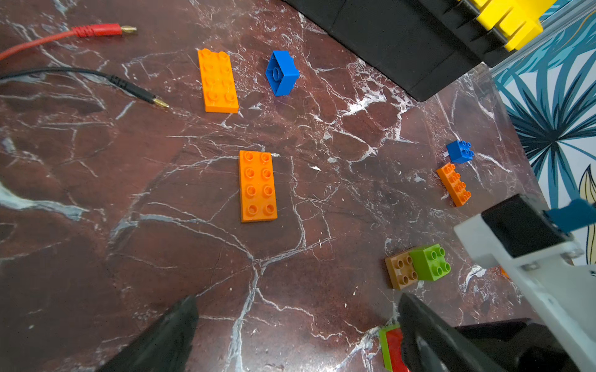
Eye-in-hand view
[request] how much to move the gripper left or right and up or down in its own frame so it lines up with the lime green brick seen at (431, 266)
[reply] right 15.0 cm; down 9.3 cm
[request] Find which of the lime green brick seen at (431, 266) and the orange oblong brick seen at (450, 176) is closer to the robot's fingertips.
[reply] lime green brick
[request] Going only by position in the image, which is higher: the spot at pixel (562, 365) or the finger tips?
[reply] the finger tips
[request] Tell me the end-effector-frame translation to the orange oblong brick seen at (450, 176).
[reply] right 24.9 cm; down 5.2 cm; forward 24.6 cm
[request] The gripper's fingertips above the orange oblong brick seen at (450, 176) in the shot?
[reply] no
